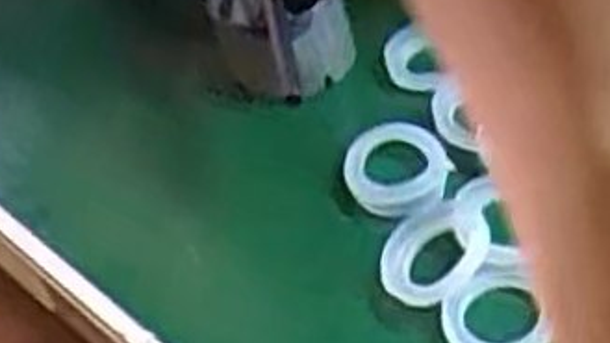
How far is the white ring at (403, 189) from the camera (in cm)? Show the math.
Opposite edges: (342, 170), (454, 170)
Actual size ~ 5.9 cm
Apparent size = 454 - 342 = 112 px
Focal length ~ 1300 px
Depth = focal length * actual size / apparent size = 1300 * 5.9 / 112 = 68.5 cm
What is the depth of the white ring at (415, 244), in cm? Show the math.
Opposite edges: (386, 293), (482, 215)
Actual size ~ 6.0 cm
Apparent size = sqrt((482 - 386)**2 + (293 - 215)**2) = 124 px
Depth = focal length * actual size / apparent size = 1300 * 6.0 / 124 = 62.9 cm
